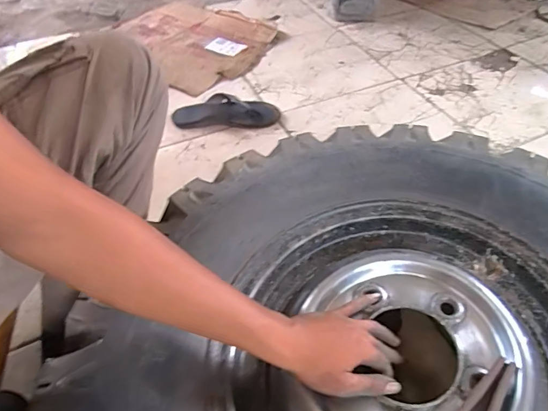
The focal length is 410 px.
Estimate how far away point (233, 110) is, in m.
1.064
